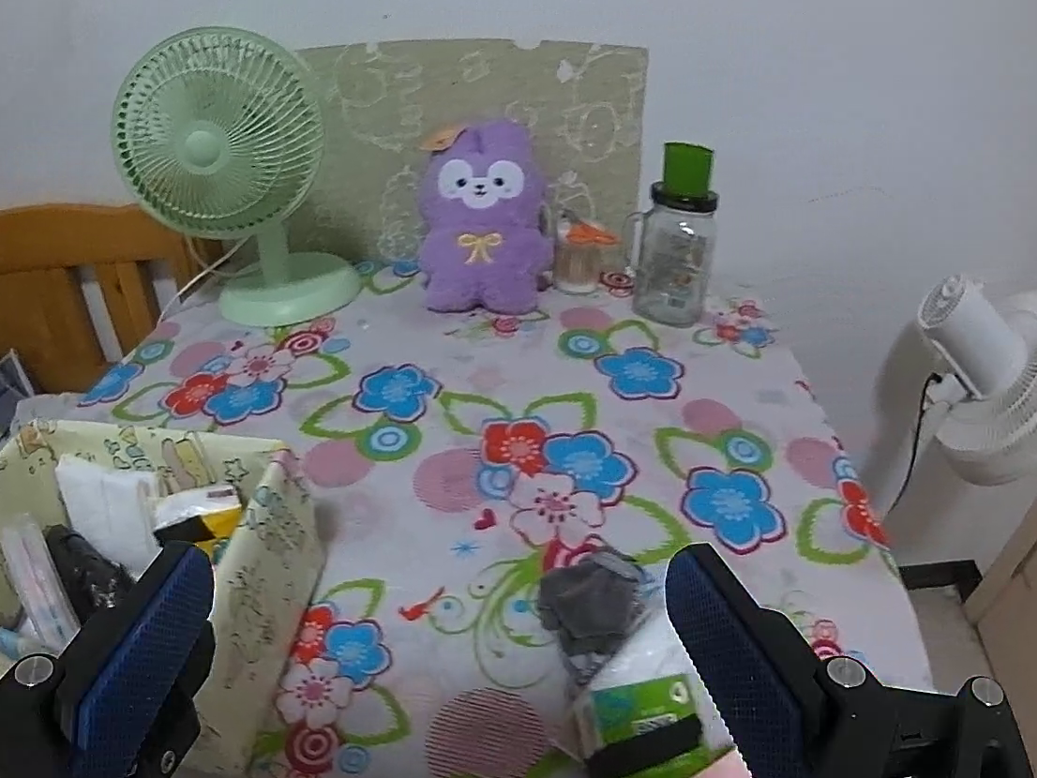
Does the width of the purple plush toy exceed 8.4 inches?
No
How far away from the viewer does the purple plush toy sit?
22.7 inches
